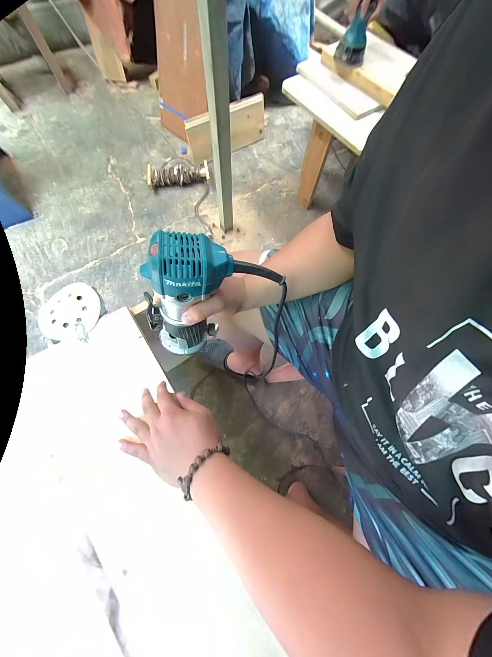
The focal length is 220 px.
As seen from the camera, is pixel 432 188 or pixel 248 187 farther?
pixel 248 187

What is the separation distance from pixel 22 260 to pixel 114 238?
435 millimetres

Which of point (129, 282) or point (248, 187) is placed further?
point (248, 187)

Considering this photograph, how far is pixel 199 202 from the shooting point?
4.018 feet

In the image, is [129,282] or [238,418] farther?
[129,282]

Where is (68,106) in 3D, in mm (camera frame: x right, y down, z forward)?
(-1193, -1490, 1492)

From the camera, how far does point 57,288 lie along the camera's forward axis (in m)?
1.04

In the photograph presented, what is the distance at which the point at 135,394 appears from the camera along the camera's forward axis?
1.379 feet

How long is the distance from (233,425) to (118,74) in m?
2.37

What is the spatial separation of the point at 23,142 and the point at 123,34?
2.991 ft

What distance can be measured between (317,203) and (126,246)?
1099 mm

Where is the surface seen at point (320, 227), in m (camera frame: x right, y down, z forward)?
(0.121, -0.164, 0.360)

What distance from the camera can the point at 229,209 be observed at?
3.451 feet

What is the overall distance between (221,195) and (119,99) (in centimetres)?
131.2

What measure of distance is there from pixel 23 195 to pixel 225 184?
1163mm

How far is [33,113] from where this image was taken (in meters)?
1.43

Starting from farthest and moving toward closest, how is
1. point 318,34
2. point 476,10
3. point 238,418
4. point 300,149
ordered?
1. point 318,34
2. point 300,149
3. point 238,418
4. point 476,10

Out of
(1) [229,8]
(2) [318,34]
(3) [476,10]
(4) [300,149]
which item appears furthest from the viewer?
(2) [318,34]

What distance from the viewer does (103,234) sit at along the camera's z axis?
115.5 cm

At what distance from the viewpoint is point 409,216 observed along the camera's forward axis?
0.17 metres

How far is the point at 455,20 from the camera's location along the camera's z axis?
151 millimetres

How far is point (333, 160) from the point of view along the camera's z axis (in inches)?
54.57

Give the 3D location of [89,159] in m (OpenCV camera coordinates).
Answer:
(-0.913, -0.980, 1.290)
